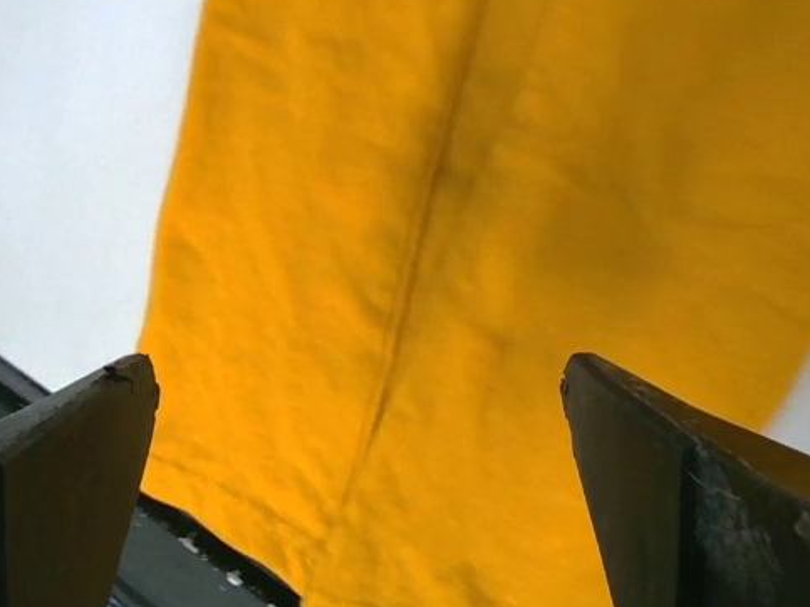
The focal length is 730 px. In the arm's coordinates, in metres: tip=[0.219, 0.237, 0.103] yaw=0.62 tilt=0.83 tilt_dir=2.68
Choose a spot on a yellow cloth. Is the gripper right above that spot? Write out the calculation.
Yellow cloth: pixel (576, 84)
Going straight down, the gripper lands at: (496, 282)
Error right in the image ≈ 0.022 m
Error up in the image ≈ 0.060 m
Image right, in the arm's axes = (cos(yaw), sin(yaw)) = (cos(0.62), sin(0.62)) = (0.814, 0.581)
Image up, in the arm's axes = (-sin(yaw), cos(yaw)) = (-0.581, 0.814)
Move = error right × image right + error up × image up = 0.022 × (0.814, 0.581) + 0.060 × (-0.581, 0.814) = (-0.017, 0.062) m
Goal = tip + move = (0.219, 0.237) + (-0.017, 0.062) = (0.202, 0.299) m
Distance to move = √((-0.017)² + 0.062²) = 0.064 m
Lined up (within 0.02 m)? 0.064 ≥ 0.02, so no
